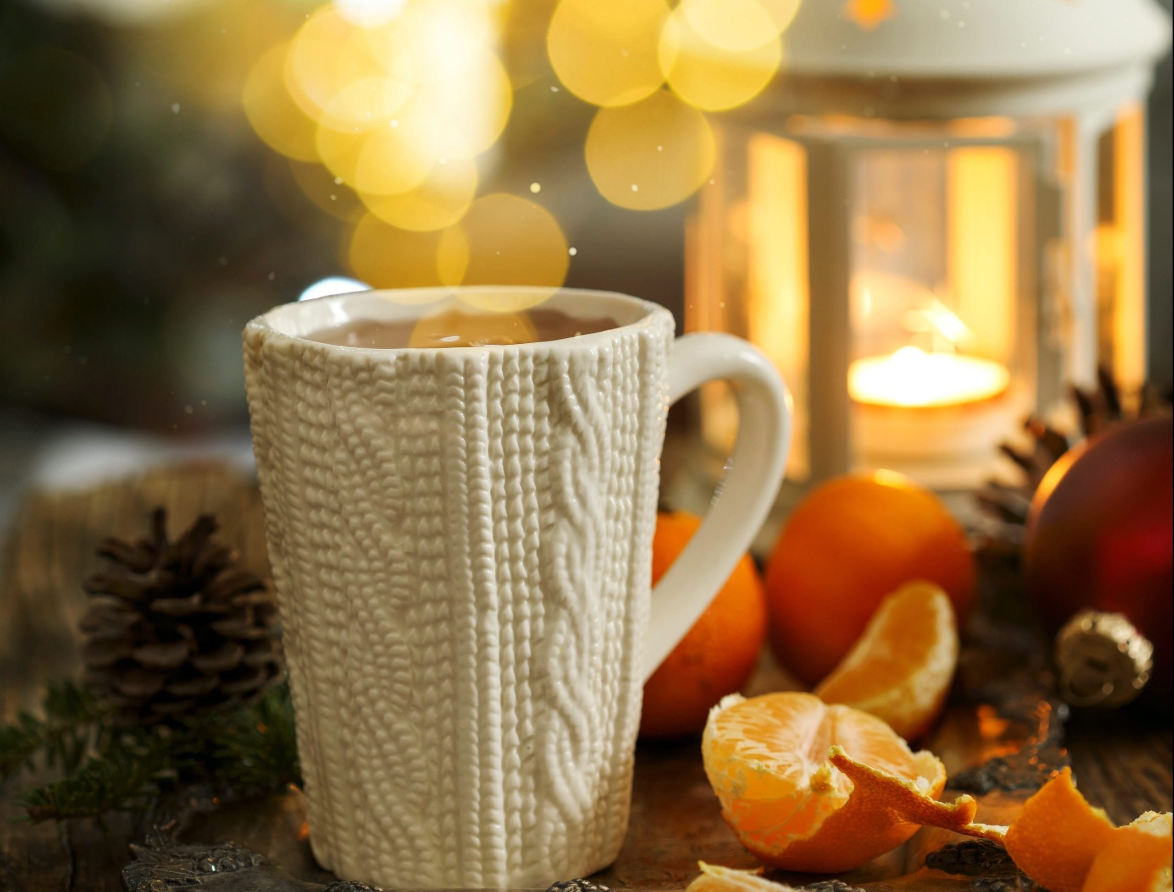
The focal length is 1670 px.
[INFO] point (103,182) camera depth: 64.4 centimeters
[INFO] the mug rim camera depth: 36.8 centimeters
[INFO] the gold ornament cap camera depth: 38.6 centimeters
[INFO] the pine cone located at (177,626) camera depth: 39.0 centimeters
